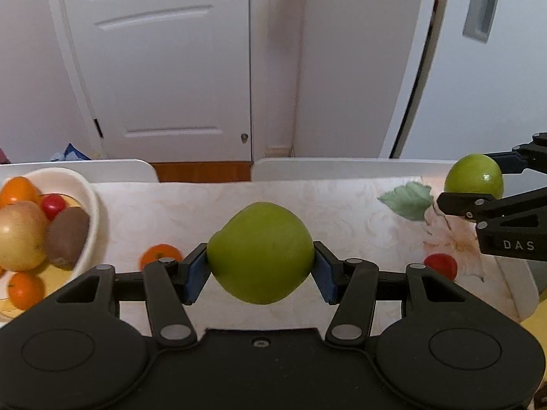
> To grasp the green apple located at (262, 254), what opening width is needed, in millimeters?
About 47 millimeters.
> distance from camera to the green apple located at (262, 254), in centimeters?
About 11.8 centimeters.
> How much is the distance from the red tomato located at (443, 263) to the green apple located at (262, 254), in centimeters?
About 19.7 centimeters.
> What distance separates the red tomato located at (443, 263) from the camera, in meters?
About 0.218 meters.
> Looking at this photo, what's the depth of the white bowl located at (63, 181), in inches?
About 11.0 inches.
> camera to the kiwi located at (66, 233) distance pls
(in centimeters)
About 21.4 centimeters.
